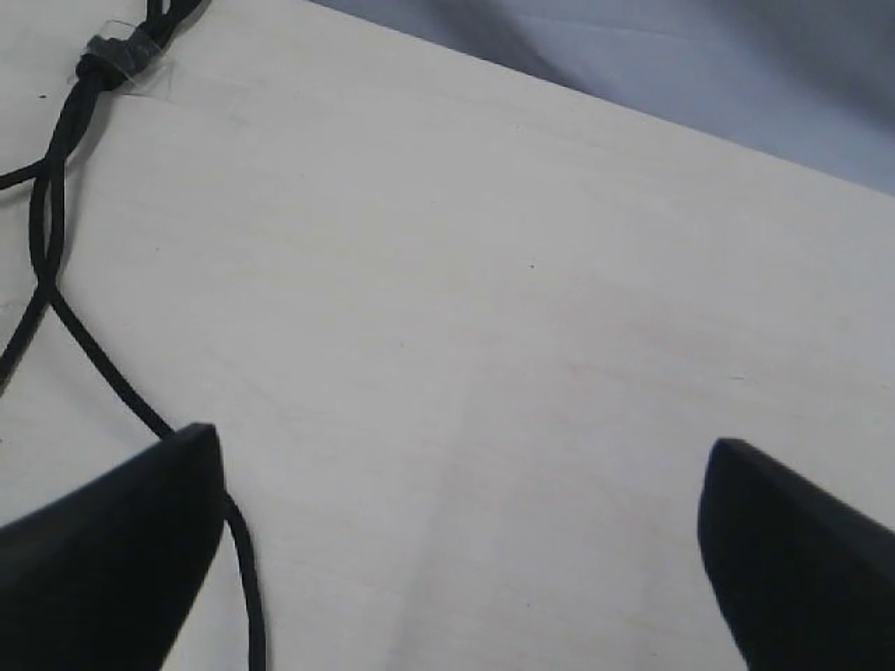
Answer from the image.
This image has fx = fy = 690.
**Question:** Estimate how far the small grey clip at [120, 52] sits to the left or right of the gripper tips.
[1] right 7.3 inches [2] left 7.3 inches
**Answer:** 2

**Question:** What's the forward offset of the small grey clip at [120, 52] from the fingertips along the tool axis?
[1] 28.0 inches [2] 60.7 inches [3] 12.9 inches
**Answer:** 3

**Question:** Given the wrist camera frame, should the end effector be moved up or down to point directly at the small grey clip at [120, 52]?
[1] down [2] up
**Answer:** 2

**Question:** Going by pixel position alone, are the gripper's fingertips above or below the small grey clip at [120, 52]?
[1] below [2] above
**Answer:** 1

